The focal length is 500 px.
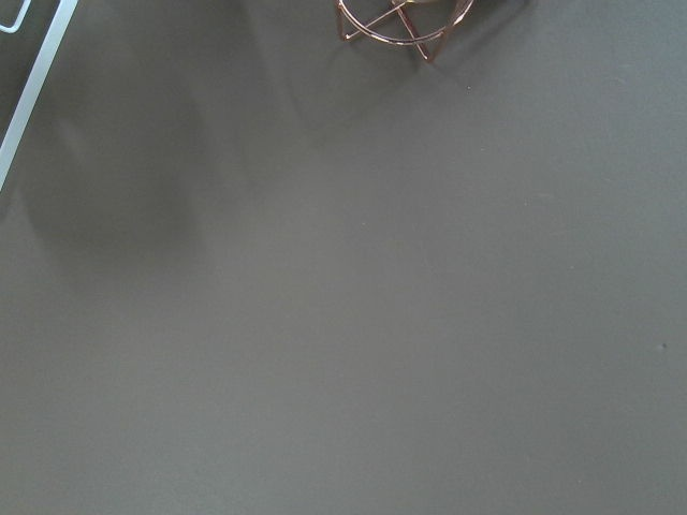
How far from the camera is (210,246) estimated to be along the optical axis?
362 mm

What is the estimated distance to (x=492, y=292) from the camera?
35.8 centimetres

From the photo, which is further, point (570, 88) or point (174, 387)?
point (174, 387)

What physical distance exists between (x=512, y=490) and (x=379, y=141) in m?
0.28

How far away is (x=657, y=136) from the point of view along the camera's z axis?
0.34 meters

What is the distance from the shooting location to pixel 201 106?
1.162 ft

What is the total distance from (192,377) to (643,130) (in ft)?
1.20

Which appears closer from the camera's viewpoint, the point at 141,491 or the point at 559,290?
the point at 559,290

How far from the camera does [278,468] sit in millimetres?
374

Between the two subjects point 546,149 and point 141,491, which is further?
point 141,491

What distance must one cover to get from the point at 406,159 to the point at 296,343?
155mm

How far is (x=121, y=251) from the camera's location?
365mm

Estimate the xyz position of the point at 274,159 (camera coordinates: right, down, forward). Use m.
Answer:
(-0.050, -0.072, 0.355)

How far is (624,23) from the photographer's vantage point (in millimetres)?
340

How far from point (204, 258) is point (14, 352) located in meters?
0.16

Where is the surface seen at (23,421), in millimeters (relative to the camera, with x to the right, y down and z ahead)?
(-244, 122, 378)

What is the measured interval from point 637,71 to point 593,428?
255mm

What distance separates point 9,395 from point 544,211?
419 millimetres

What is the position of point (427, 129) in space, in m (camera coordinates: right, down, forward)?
(0.059, -0.092, 0.350)

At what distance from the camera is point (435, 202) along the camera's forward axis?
354 millimetres

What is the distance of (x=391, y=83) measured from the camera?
349 mm
